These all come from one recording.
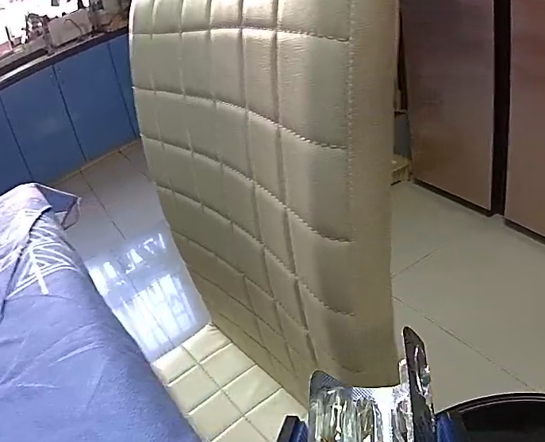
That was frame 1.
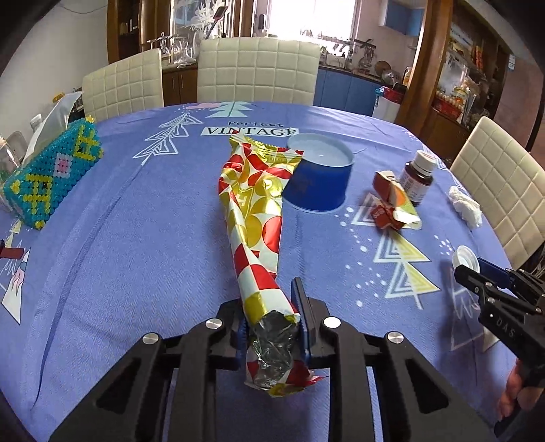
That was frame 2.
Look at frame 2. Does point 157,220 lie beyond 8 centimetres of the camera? Yes
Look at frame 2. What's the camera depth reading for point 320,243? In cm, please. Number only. 18.3
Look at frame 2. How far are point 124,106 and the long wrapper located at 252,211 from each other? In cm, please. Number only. 83.2
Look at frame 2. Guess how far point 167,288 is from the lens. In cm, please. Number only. 14.3
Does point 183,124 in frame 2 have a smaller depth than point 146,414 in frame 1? No
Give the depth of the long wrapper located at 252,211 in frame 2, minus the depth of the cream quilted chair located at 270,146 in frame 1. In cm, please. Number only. -21.5
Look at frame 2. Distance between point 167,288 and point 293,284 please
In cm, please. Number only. 10.0
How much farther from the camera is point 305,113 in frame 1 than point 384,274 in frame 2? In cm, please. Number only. 13.1
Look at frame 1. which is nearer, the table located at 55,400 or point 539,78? table located at 55,400
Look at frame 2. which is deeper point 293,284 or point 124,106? point 124,106
